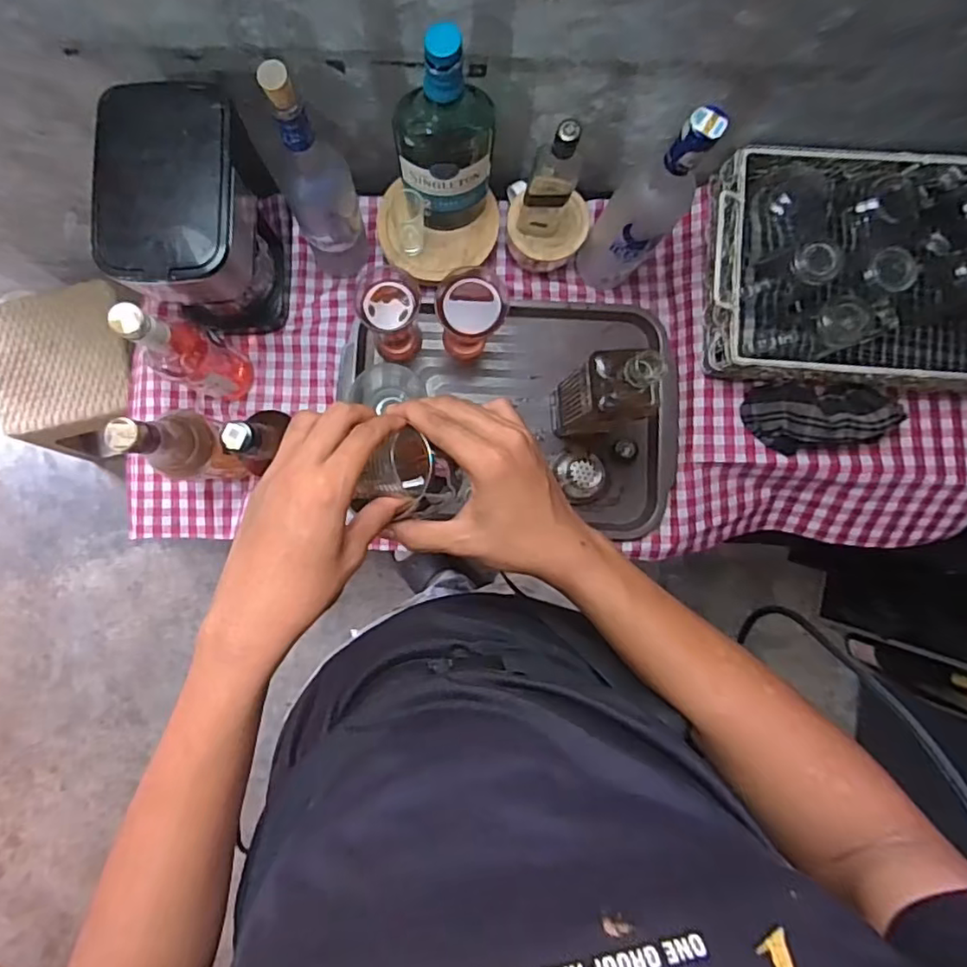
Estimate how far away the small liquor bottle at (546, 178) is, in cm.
65.7
